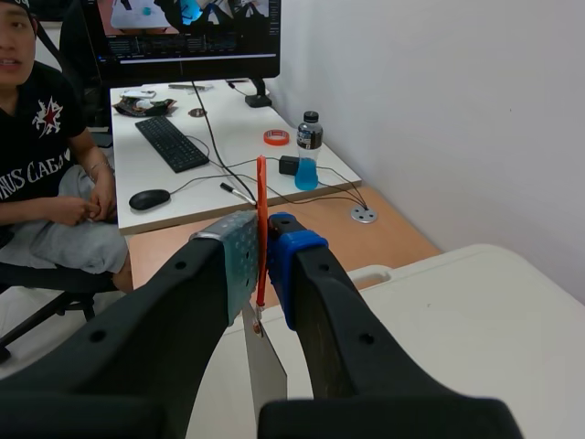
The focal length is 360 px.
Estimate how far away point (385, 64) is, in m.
0.903
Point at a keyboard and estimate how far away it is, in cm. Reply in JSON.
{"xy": [175, 148], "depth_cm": 114.0}
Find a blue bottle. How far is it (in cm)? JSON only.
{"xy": [309, 139], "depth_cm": 93.0}
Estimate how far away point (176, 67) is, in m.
1.163
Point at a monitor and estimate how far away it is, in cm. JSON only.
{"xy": [147, 41], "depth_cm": 109.5}
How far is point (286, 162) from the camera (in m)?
1.062
